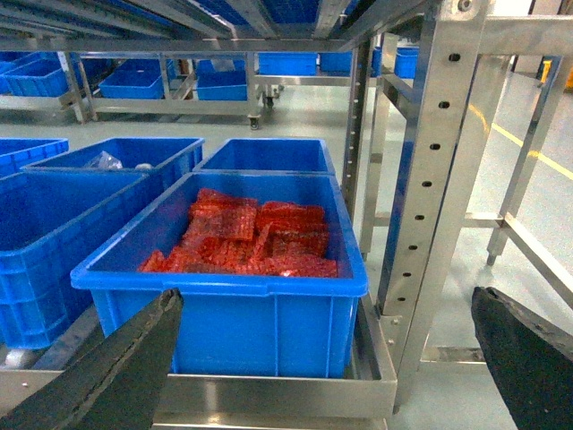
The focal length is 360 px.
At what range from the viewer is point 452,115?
0.40 m

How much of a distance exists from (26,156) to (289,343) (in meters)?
1.11

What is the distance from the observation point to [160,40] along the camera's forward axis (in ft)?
3.54

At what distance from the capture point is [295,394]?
0.47 m

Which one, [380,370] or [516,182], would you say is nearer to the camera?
[380,370]

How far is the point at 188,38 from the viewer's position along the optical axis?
1083 millimetres

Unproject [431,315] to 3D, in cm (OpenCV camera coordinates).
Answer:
(23.8, 16.2, 61.8)

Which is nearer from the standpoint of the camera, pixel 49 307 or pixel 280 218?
pixel 49 307

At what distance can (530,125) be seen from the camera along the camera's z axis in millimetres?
1052

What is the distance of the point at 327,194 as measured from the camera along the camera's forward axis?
801 mm

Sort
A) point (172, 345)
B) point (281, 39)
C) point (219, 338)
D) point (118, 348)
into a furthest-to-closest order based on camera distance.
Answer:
point (281, 39) > point (219, 338) > point (172, 345) > point (118, 348)

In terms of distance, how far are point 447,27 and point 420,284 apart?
0.34 metres

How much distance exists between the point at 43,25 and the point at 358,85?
2.596 ft

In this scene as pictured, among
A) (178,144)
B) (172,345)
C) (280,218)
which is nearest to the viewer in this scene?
(172,345)

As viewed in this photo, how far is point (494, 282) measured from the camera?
118.8 centimetres

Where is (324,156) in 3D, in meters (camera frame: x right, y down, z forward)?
(0.091, -0.190, 1.040)

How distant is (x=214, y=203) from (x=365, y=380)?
0.48 meters

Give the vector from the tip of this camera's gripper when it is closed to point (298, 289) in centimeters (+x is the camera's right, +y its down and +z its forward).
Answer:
(-0.3, 5.3, 30.4)

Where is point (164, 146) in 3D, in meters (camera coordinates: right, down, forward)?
(-0.454, -0.267, 1.269)

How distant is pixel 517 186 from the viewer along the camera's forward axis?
1.12 m

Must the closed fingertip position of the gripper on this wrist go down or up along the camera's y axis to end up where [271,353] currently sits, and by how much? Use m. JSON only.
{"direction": "down", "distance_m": 0.145}

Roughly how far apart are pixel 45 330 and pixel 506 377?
60.6 centimetres

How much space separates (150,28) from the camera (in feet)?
2.96

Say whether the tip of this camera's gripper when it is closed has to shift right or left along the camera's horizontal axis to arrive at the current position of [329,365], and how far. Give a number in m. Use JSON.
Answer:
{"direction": "right", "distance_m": 0.039}

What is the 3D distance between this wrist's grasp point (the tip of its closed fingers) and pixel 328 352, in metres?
0.38

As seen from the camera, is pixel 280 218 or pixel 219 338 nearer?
pixel 219 338

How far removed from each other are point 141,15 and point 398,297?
0.81 m
